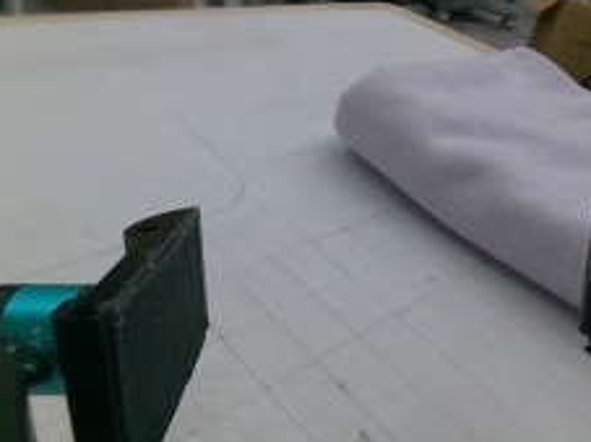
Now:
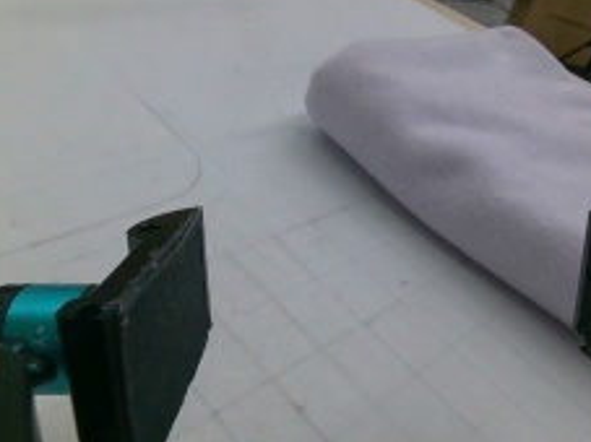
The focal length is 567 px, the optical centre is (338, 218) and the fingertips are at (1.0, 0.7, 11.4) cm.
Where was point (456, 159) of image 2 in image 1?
[474, 167]
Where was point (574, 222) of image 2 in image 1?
[585, 217]
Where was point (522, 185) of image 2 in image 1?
[536, 187]
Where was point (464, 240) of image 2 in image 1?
[485, 239]
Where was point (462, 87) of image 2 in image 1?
[478, 102]
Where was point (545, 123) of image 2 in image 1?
[558, 132]
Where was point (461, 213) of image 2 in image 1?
[480, 214]
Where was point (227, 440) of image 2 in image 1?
[279, 410]
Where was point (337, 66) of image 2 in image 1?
[361, 89]
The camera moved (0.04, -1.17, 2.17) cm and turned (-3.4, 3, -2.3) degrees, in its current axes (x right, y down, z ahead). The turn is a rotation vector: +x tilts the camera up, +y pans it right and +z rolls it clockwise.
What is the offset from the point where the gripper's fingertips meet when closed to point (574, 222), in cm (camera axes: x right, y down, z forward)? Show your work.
Match in image 1: (585, 217)
Lens distortion: small
Corrected for the turn = (585, 217) rotated by (3.4, -3, 2.3) degrees = (551, 193)
Shift in y = 193 - 222 = -29 px
Pixels from centre = 193 - 218 = -25 px
Depth = (focal length · move down - pixels from centre · move ahead) / shift = (567 · (-1.17) - (-25) · 2.17) / (-29) = (-663.39 - (-54.25)) / (-29) = -609.14 / (-29) = 21.0 cm
Right of the camera = (x - centre x) · depth / focal length = (574 - 338) · 21.0 / 567 = 8.7 cm
Down from the camera = (y - centre y) · depth / focal length = (222 - 218) · 21.0 / 567 = 0.1 cm
Offset = (right, down, depth) - fingertips = (8.7, 0.1, 21.0) - (1.0, 0.7, 11.4) = (7.7, -0.6, 9.6) cm
Between the fingers? no
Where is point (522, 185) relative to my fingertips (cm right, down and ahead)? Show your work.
Match in image 1: (536, 187)
Lens distortion: small
Corrected for the turn = (536, 187) rotated by (3.4, -3, 2.3) degrees = (506, 161)
Shift in y = 161 - 185 = -24 px
Pixels from centre = 161 - 218 = -57 px
Depth = (focal length · move down - pixels from centre · move ahead) / shift = (567 · (-1.17) - (-57) · 2.17) / (-24) = (-663.39 - (-123.69)) / (-24) = -539.7 / (-24) = 22.5 cm
Right of the camera = (x - centre x) · depth / focal length = (522 - 338) · 22.5 / 567 = 7.3 cm
Down from the camera = (y - centre y) · depth / focal length = (185 - 218) · 22.5 / 567 = -1.3 cm
Offset = (right, down, depth) - fingertips = (7.3, -1.3, 22.5) - (1.0, 0.7, 11.4) = (6.3, -2.0, 11.1) cm
Between the fingers? no
